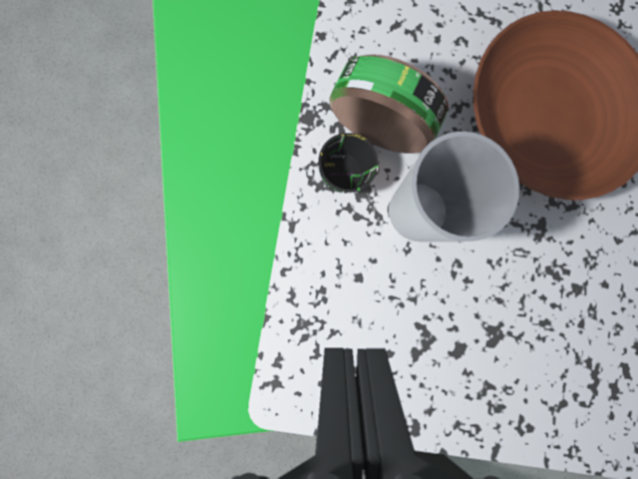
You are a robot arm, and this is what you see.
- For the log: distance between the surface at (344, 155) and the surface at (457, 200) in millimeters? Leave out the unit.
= 96
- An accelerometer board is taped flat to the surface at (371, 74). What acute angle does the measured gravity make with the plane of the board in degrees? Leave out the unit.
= 58
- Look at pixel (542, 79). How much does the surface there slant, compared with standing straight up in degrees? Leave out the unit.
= 90
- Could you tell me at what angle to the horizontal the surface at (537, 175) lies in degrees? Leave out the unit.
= 35
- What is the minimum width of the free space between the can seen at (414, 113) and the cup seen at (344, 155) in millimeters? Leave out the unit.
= 9
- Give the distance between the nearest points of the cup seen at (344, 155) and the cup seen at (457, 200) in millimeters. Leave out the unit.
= 20
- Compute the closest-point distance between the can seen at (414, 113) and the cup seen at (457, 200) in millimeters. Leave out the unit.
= 11
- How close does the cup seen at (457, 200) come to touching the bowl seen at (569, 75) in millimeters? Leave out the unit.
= 36
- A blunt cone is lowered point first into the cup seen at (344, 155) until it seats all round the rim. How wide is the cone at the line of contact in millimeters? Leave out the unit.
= 42
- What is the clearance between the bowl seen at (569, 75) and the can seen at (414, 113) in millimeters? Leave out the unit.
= 30
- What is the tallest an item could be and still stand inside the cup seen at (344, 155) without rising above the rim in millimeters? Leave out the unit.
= 30
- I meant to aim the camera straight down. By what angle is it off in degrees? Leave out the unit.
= 9
